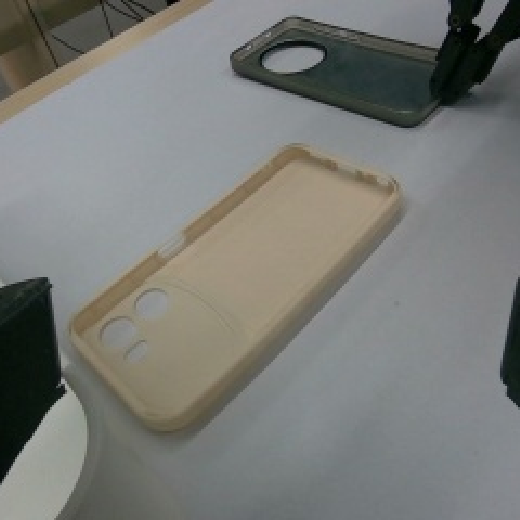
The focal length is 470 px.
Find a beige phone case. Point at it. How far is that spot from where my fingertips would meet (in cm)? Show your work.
Where the fingertips would meet: pixel (282, 291), depth ≈ 11.4 cm
Beige phone case: pixel (215, 300), depth ≈ 22.4 cm
Forward = object depth - fingertip depth = 22.4 - 11.4 = 11.0 cm
Right of the fingertips ≈ -2.2 cm
Down from the fingertips ≈ 1.1 cm
Straight-line distance = sqrt(forward^2 + right^2 + down^2) = sqrt(11.0^2 + (-2.2)^2 + 1.1^2) = 11.3 cm
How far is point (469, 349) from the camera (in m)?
0.186
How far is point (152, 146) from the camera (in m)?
0.329
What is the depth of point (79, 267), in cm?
25.7
